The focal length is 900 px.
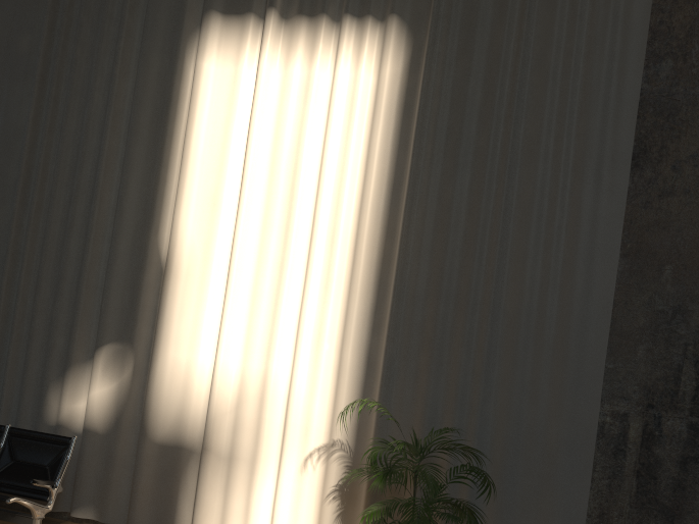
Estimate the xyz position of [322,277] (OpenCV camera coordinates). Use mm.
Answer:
(-210, 129, 7121)

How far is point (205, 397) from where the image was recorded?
7260 mm

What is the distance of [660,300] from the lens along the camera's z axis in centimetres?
652

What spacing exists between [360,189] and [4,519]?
3664mm

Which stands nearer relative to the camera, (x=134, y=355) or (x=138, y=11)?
(x=134, y=355)

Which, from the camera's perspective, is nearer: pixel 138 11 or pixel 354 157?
pixel 354 157

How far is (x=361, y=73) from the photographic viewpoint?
23.9 feet

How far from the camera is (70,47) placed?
8.17 m

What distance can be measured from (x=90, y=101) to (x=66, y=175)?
68cm

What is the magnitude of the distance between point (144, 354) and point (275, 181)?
181 centimetres

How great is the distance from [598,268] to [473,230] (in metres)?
0.95

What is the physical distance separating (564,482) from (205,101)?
166 inches

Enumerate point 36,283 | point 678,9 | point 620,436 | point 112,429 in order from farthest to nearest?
point 36,283 → point 112,429 → point 678,9 → point 620,436

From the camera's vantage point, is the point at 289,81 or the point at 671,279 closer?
the point at 671,279

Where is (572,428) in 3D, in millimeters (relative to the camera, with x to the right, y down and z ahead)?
(1614, 1203, 6394)

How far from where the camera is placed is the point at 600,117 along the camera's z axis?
670cm

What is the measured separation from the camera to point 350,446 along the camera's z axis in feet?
22.5

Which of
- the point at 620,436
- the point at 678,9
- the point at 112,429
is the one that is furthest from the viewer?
the point at 112,429

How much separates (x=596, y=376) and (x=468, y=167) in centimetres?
184

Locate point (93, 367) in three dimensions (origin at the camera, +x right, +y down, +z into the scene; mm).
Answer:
(-2162, 891, 7507)

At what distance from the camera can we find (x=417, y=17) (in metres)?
7.28

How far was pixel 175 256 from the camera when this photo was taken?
24.5ft

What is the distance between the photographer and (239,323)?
729 cm
